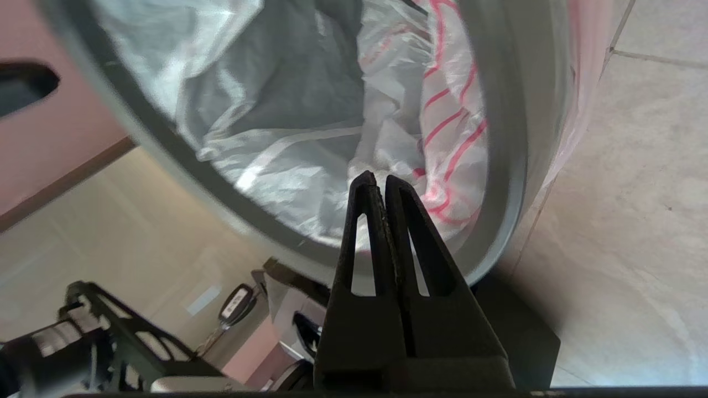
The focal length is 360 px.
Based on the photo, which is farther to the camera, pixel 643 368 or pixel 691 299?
pixel 643 368

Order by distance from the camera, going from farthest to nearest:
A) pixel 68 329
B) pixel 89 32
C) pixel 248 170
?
pixel 68 329
pixel 248 170
pixel 89 32

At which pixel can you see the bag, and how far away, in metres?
[287, 165], 0.234 metres

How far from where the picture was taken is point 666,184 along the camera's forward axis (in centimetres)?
34.5

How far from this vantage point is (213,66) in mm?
219

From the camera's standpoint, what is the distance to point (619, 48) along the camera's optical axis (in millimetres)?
295

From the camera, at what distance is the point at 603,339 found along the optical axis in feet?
1.813

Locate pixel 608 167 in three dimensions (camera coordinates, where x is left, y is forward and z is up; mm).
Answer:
(-263, 368, 35)

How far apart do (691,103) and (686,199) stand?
0.105 m

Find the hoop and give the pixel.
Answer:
[506,139]

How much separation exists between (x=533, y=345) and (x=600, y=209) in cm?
26.0

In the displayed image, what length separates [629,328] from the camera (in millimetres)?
503

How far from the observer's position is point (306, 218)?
0.764 ft

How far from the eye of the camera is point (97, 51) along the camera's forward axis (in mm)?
194

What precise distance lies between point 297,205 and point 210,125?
79 mm

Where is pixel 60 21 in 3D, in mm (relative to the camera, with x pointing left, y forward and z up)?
(155, 185, 94)

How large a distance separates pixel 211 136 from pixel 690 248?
0.481m

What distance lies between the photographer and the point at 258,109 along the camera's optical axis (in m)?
0.240

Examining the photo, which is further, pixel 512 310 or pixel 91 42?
pixel 512 310
